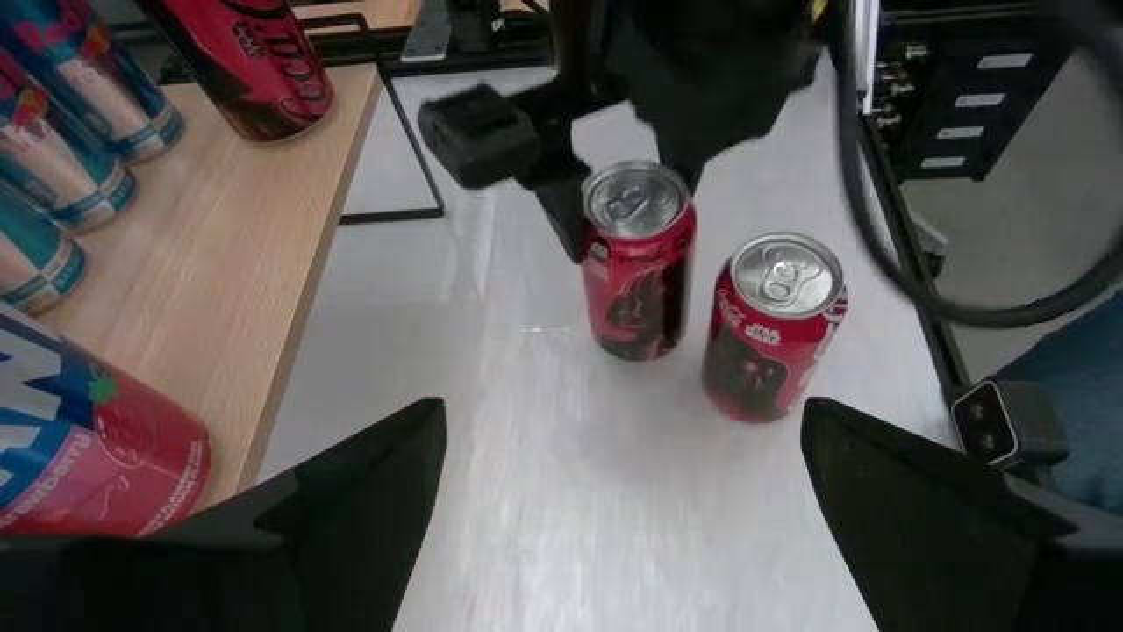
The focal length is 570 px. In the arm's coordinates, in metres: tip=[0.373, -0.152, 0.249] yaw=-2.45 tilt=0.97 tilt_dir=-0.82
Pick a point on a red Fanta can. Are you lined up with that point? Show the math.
Red Fanta can: at (102, 446)
Where the gripper would land, going straight down: (625, 618)
Gap right in the image ≈ -0.150 m
Gap up in the image ≈ 0.018 m
Image right, in the arm's axes = (cos(yaw), sin(yaw)) = (cos(-2.45), sin(-2.45)) = (-0.770, -0.638)
Image up, in the arm's axes = (-sin(yaw), cos(yaw)) = (0.638, -0.770)
Move = gap right * image right + gap up * image up = -0.150 * (-0.770, -0.638) + 0.018 * (0.638, -0.770) = (0.127, 0.082) m
Goal = tip + move = (0.373, -0.152) + (0.127, 0.082) = (0.500, -0.070) m
Length of the move = sqrt(0.127^2 + 0.082^2) = 0.151 m
Lined up (within 0.02 m)? 0.151 >= 0.02, so no
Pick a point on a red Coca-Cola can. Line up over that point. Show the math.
Red Coca-Cola can: at (778, 316)
Where the gripper would land, going straight down: (625, 618)
Gap right in the image ≈ 0.080 m
Gap up in the image ≈ 0.111 m
Image right, in the arm's axes = (cos(yaw), sin(yaw)) = (cos(-2.45), sin(-2.45)) = (-0.770, -0.638)
Image up, in the arm's axes = (-sin(yaw), cos(yaw)) = (0.638, -0.770)
Move = gap right * image right + gap up * image up = 0.080 * (-0.770, -0.638) + 0.111 * (0.638, -0.770) = (0.009, -0.137) m
Goal = tip + move = (0.373, -0.152) + (0.009, -0.137) = (0.382, -0.289) m
Length of the move = sqrt(0.009^2 + (-0.137)^2) = 0.137 m
Lined up before the move (within 0.02 m)? 0.137 >= 0.02, so no
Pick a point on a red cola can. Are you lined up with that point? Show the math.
Red cola can: at (641, 213)
Where the gripper would land, going straight down: (625, 618)
Gap right in the image ≈ 0.018 m
Gap up in the image ≈ 0.160 m
Image right, in the arm's axes = (cos(yaw), sin(yaw)) = (cos(-2.45), sin(-2.45)) = (-0.770, -0.638)
Image up, in the arm's axes = (-sin(yaw), cos(yaw)) = (0.638, -0.770)
Move = gap right * image right + gap up * image up = 0.018 * (-0.770, -0.638) + 0.160 * (0.638, -0.770) = (0.088, -0.135) m
Goal = tip + move = (0.373, -0.152) + (0.088, -0.135) = (0.461, -0.287) m
Length of the move = sqrt(0.088^2 + (-0.135)^2) = 0.161 m
Lined up (within 0.02 m)? 0.161 >= 0.02, so no
